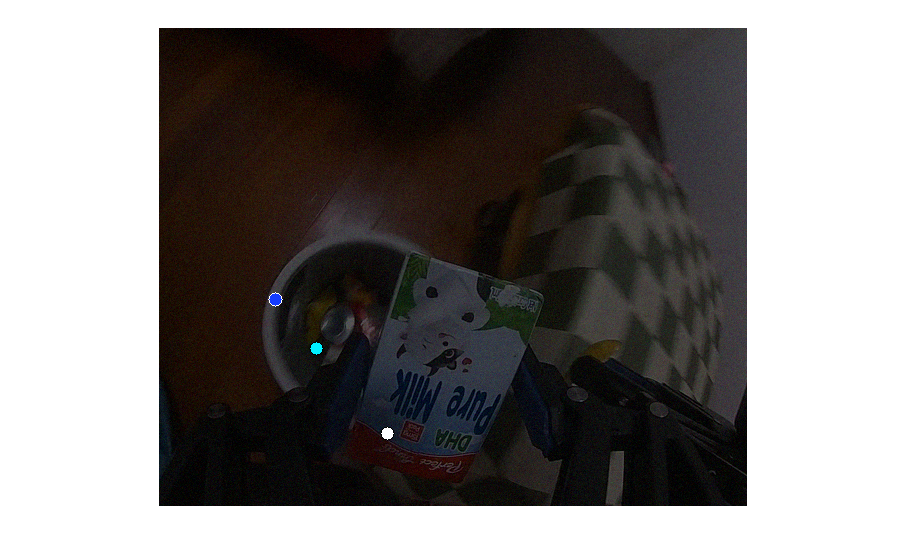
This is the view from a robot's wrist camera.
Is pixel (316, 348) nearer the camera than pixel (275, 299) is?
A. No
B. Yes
A.
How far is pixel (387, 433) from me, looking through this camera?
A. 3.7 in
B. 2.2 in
A.
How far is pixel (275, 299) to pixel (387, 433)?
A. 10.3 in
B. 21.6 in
A.
